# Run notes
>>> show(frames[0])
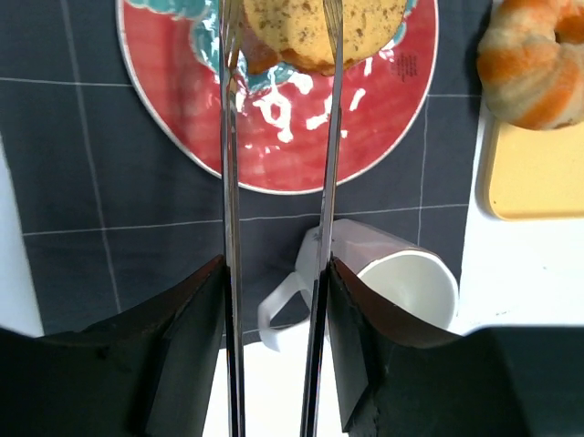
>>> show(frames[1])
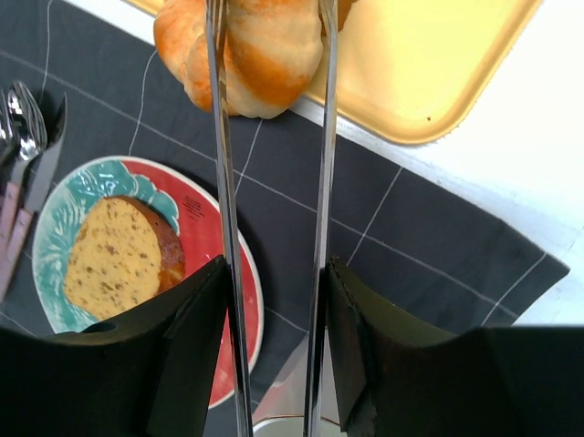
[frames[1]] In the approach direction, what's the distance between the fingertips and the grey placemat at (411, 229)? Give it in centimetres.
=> approximately 6.3 cm
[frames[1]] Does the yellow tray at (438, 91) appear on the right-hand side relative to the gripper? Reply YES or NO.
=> YES
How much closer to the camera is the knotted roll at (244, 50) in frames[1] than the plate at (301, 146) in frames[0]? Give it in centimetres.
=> 9.1 cm
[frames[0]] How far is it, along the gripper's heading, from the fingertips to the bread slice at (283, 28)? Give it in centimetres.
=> approximately 15.5 cm
